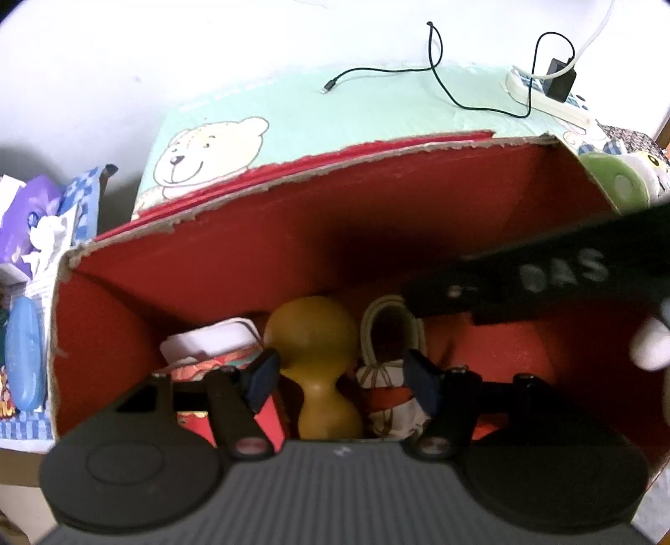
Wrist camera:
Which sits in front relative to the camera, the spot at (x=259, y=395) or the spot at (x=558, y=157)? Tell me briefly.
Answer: Should be the spot at (x=259, y=395).
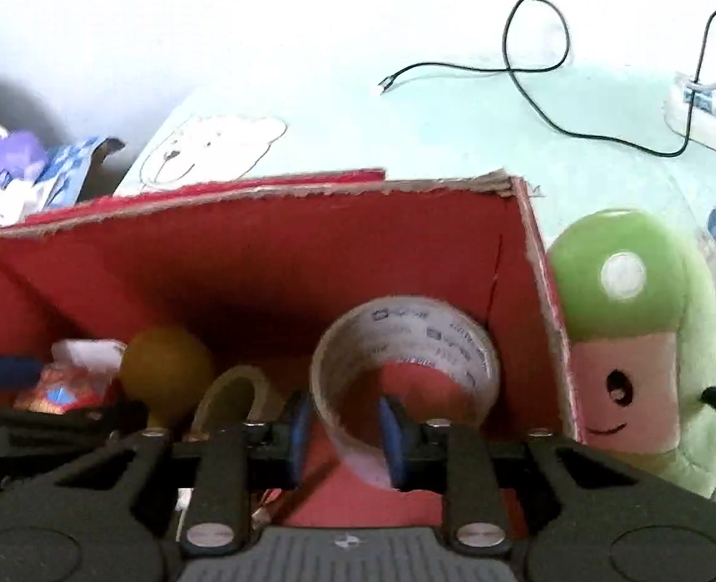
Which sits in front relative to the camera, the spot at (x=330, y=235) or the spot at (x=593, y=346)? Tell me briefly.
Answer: Should be the spot at (x=593, y=346).
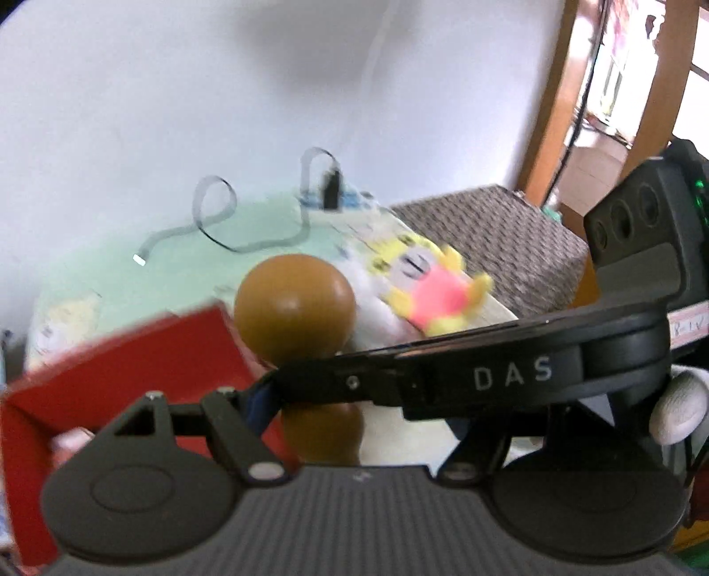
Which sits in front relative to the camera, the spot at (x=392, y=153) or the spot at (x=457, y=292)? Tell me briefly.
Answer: Should be the spot at (x=457, y=292).
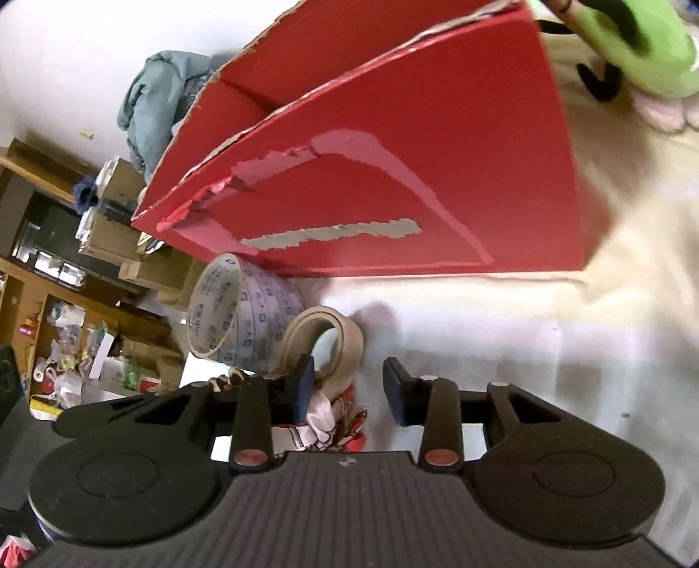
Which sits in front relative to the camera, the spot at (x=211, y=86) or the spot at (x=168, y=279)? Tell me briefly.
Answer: Should be the spot at (x=211, y=86).
